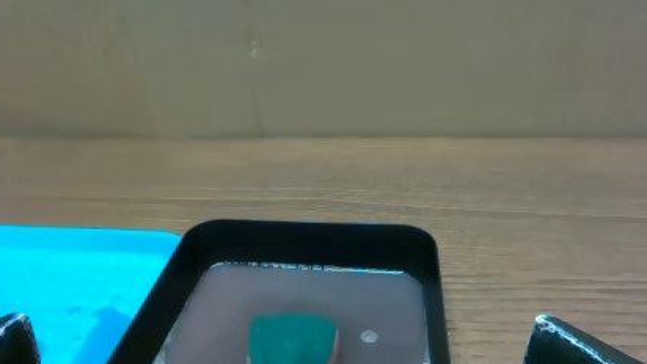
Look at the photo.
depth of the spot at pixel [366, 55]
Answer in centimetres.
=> 58.1 cm
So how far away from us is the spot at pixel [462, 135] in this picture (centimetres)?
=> 61.7 cm
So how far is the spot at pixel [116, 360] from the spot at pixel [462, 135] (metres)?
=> 0.460 m
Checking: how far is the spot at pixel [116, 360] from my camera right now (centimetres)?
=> 29.0 cm
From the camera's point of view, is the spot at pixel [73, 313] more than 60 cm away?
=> no
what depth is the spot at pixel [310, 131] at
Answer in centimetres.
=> 64.0 cm
